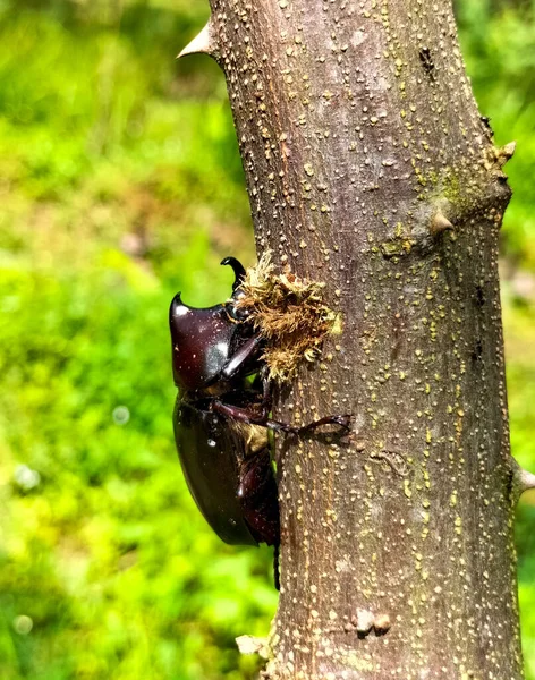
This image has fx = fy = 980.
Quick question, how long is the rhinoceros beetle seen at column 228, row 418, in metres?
0.049 m.
